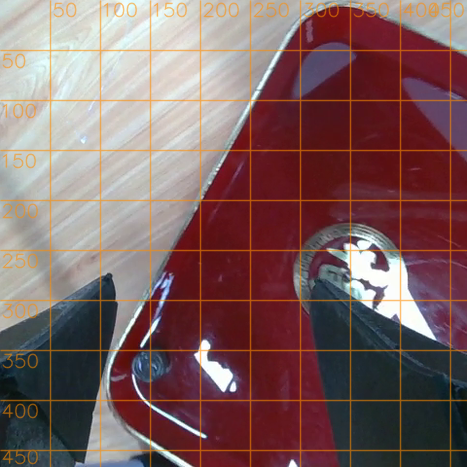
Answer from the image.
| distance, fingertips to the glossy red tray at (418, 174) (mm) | 133 |
